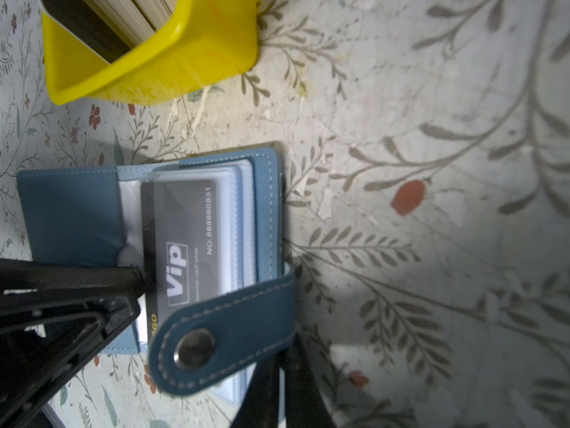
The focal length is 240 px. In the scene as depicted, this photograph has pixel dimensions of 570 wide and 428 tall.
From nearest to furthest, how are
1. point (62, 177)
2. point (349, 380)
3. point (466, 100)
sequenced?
point (466, 100)
point (349, 380)
point (62, 177)

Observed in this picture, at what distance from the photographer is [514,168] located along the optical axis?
0.06 meters

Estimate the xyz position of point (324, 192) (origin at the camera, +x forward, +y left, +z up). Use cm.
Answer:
(8.6, -1.4, 0.7)

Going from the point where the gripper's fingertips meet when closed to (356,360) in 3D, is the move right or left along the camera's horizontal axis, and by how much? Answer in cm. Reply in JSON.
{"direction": "right", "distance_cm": 2.4}

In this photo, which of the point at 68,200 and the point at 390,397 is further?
the point at 68,200

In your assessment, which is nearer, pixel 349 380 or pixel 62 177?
pixel 349 380

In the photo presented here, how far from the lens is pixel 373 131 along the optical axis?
0.08 metres

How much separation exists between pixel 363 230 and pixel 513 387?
5.3cm

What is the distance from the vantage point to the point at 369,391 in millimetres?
83

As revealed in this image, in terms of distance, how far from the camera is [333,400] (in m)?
0.09

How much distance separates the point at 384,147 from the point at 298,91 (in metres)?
0.04

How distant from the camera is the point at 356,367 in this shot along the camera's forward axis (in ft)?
0.28

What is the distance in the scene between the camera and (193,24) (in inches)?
2.46

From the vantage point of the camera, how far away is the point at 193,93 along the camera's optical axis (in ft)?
0.38

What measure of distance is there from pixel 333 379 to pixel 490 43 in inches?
4.25

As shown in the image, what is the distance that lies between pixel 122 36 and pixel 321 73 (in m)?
0.10

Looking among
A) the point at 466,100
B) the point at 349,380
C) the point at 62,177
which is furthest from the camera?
the point at 62,177

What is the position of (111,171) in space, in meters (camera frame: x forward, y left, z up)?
(0.119, 0.086, 0.020)

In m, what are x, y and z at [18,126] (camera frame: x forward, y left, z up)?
(0.256, 0.287, 0.088)

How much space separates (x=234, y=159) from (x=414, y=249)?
71mm

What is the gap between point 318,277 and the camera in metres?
0.09

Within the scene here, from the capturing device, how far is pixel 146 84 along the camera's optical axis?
9.6 cm

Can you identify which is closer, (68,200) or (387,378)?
(387,378)

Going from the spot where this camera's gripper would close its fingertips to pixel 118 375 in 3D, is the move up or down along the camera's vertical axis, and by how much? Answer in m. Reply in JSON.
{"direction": "down", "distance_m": 0.060}

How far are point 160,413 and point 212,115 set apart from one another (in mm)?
169

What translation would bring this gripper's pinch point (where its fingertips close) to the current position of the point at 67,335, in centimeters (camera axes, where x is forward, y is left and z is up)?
(0.6, 9.2, 0.1)

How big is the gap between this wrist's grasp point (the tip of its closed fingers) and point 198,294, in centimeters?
4.1
